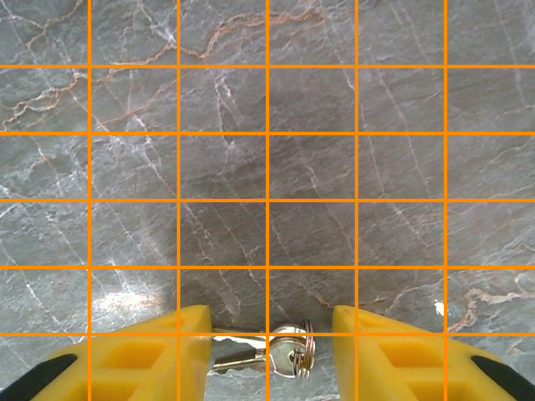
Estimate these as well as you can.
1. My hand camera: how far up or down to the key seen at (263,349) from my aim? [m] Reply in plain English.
Shift 0.009 metres down to line up.
